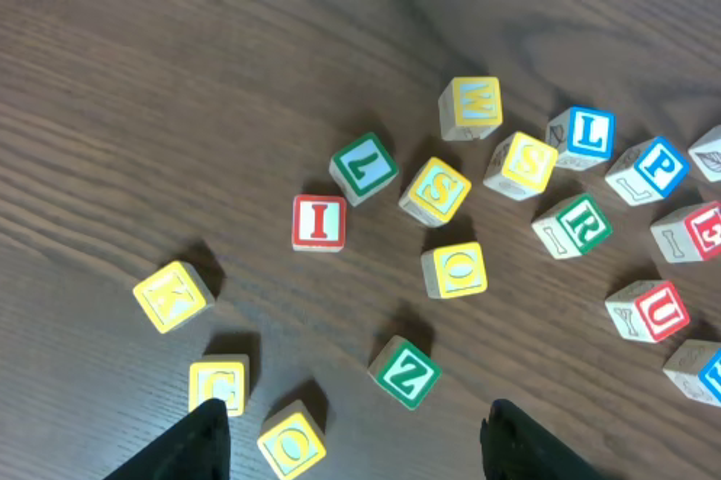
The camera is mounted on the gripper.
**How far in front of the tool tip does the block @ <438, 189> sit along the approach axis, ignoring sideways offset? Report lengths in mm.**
201 millimeters

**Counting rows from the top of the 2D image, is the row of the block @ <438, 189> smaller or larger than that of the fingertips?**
smaller

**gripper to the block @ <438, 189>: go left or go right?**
right

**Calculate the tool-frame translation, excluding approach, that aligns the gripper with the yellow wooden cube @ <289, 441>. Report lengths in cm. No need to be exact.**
left 4 centimeters and down 13 centimeters

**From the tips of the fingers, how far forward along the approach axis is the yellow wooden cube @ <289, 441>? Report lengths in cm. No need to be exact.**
12 centimeters

